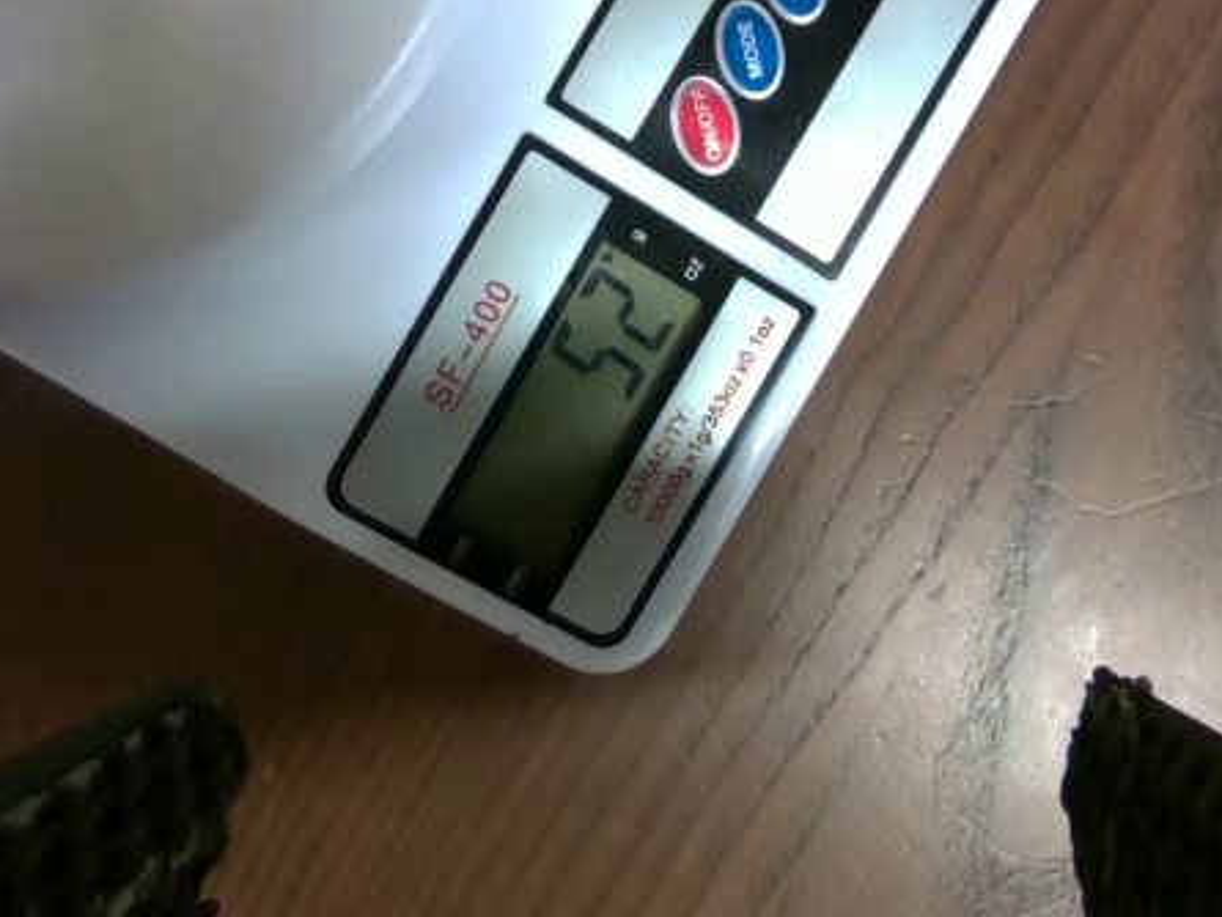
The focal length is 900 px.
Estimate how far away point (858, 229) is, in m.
0.151
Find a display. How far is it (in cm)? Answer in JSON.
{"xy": [525, 514], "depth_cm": 14.9}
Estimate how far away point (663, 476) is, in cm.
15.1
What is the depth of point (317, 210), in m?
0.141
